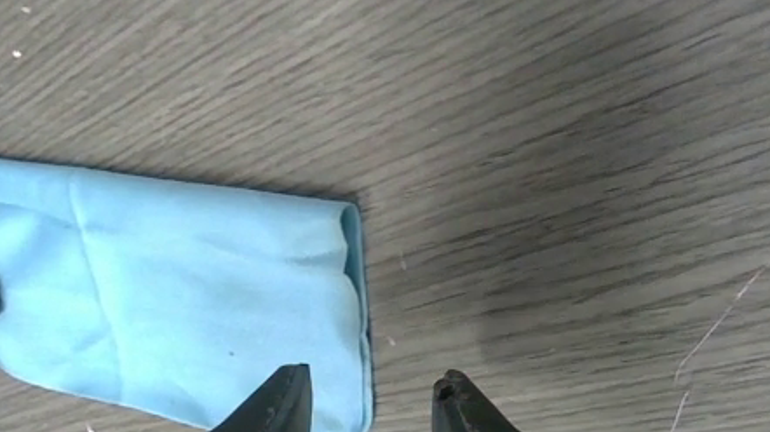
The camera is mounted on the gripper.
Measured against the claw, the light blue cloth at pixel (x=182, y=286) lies left.
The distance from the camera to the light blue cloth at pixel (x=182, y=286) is 18.2 cm.
